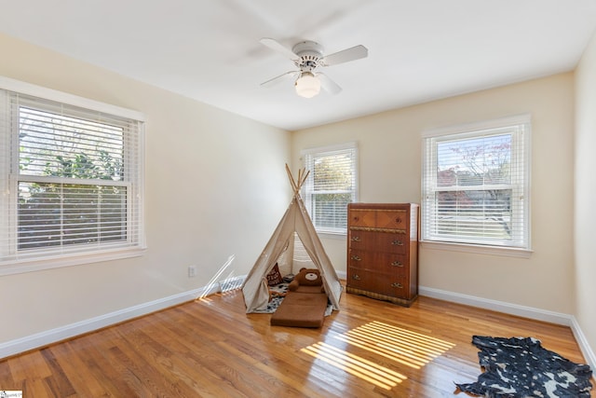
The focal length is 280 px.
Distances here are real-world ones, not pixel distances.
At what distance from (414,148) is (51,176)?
386 centimetres

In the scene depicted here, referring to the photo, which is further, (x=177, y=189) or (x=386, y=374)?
(x=177, y=189)

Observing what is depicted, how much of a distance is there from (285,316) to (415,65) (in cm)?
271

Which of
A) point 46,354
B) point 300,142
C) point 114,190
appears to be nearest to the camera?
point 46,354

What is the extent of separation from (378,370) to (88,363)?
218 cm

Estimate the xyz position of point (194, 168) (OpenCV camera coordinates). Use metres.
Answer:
(-1.30, -0.38, 3.52)

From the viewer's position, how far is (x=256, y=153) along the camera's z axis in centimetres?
436

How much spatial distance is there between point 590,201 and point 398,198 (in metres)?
1.89

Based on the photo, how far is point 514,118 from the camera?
2959 millimetres

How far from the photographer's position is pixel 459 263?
333cm

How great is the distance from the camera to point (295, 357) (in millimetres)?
2221

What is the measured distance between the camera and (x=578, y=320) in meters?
2.50

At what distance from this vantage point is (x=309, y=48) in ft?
7.36

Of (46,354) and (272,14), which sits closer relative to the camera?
(272,14)

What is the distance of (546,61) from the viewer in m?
2.54

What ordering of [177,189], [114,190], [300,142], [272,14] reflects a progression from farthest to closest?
[300,142] > [177,189] > [114,190] > [272,14]

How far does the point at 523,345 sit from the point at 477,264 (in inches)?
38.5

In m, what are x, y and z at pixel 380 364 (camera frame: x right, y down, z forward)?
(0.62, 1.25, 2.12)

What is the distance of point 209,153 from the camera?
3.68m

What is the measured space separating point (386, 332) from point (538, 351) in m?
1.17

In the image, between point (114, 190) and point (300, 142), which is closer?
point (114, 190)

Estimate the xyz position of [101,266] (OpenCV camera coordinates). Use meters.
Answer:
(-1.89, 0.64, 2.71)

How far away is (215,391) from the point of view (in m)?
1.83
